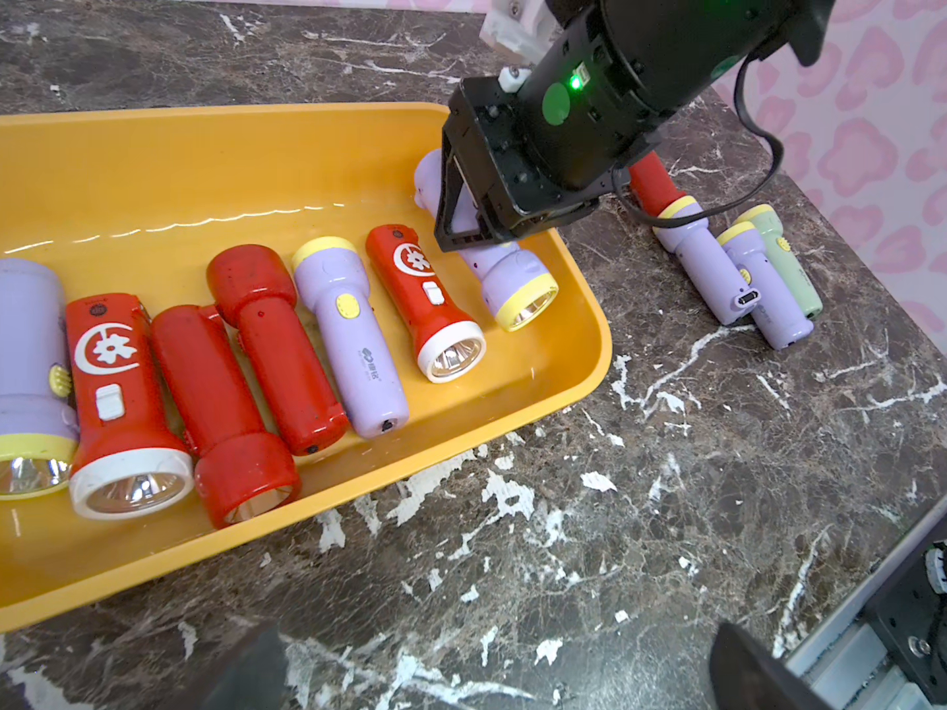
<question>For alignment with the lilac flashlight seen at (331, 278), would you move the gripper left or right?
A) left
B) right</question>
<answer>A</answer>
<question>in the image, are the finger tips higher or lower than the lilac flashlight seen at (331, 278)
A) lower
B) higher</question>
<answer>A</answer>
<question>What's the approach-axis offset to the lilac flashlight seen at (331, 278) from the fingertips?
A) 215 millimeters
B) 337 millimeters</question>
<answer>A</answer>
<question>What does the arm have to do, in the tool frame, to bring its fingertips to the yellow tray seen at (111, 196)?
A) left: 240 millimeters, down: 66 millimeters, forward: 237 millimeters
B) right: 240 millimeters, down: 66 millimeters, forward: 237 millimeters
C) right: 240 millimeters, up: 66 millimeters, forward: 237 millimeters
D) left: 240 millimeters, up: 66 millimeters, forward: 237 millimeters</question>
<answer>D</answer>
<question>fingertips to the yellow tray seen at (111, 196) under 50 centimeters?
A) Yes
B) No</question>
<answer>A</answer>
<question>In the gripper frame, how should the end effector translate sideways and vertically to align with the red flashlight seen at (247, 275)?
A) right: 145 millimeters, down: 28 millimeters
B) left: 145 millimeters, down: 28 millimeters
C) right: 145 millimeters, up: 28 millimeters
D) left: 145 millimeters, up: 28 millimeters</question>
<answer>D</answer>
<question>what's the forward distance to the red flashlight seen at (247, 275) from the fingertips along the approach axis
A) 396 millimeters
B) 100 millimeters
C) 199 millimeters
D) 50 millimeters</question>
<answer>C</answer>
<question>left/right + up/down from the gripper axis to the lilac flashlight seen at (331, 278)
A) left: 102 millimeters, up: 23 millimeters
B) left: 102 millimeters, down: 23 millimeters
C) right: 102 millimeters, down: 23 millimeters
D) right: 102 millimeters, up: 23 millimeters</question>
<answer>A</answer>
